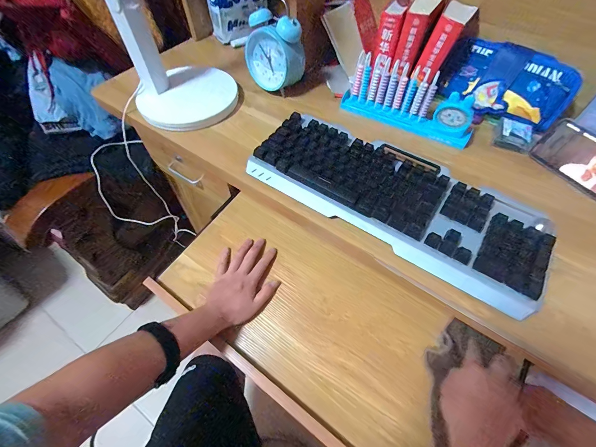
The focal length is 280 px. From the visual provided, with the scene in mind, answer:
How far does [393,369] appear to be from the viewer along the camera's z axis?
44.1cm

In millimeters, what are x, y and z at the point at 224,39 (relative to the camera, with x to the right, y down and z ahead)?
(-180, -453, 700)

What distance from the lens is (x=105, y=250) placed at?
0.92 meters

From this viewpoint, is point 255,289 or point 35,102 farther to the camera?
point 35,102

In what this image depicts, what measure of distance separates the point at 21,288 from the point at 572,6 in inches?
62.76

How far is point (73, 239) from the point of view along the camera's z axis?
82.9 centimetres

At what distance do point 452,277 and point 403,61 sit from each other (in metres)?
0.40

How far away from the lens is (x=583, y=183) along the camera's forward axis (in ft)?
1.49

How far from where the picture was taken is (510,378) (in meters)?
0.37

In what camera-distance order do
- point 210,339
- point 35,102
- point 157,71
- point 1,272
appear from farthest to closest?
point 1,272, point 35,102, point 157,71, point 210,339

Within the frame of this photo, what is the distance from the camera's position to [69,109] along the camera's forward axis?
2.323ft

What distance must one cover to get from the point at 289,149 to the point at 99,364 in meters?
0.37

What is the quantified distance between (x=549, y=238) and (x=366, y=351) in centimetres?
29.7

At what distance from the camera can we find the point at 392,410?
41.7 cm

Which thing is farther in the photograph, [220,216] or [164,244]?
[164,244]

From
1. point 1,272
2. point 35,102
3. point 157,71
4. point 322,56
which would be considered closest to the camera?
point 157,71

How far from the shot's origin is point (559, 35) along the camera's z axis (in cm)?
49.4

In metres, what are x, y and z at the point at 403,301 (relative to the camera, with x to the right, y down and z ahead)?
(0.181, 0.134, 0.490)

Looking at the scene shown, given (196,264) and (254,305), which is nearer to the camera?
(254,305)

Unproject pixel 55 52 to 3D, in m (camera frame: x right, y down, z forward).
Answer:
(-0.532, -0.375, 0.625)

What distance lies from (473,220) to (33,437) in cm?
52.3

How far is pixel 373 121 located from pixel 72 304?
1.28 meters

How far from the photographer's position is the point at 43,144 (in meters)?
0.72
